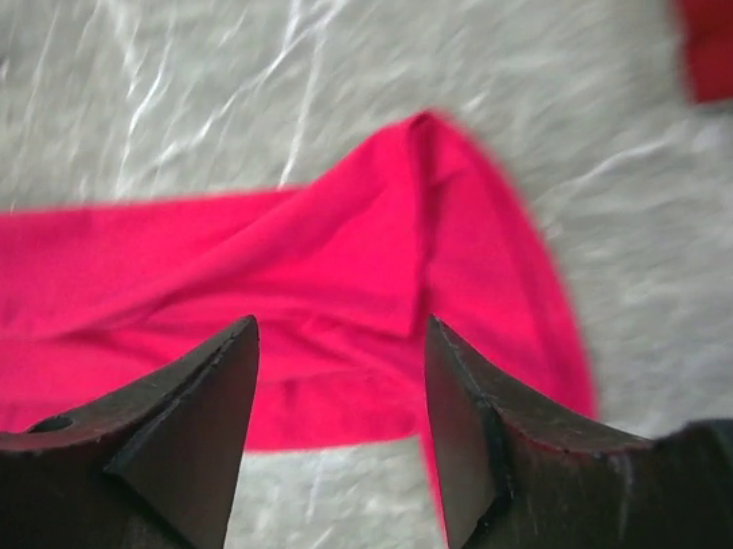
The distance from the camera to the spot at pixel 100,324 is 303 mm.
Relative to the spot at pixel 100,498, the spot at pixel 675,101 is further back by 217 mm.
The depth at the pink shirt located at 186,295 is 296 mm.
A straight line from the pink shirt located at 186,295 to the spot at pixel 100,324 would be 56 mm long.
Relative to the camera, the spot at pixel 155,359 sits at a depth of 303 mm.
The distance from the spot at pixel 273,82 to the spot at pixel 100,498 is 290 mm.
The spot at pixel 260,187 has a depth from the camera of 314 mm.
With the spot at pixel 440,380 set to zero depth, the spot at pixel 273,82 sits at 195 mm.
